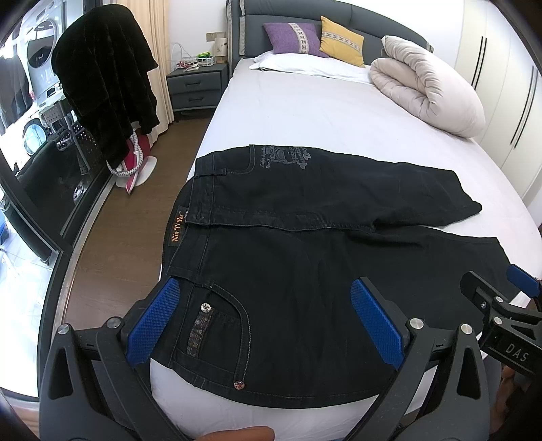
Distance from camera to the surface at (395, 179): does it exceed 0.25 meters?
Yes
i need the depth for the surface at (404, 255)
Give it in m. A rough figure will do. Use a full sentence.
The surface at (404, 255) appears at a camera distance of 0.30 meters.
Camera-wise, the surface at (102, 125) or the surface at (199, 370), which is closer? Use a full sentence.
Between the surface at (102, 125) and the surface at (199, 370), the one more in the foreground is the surface at (199, 370).
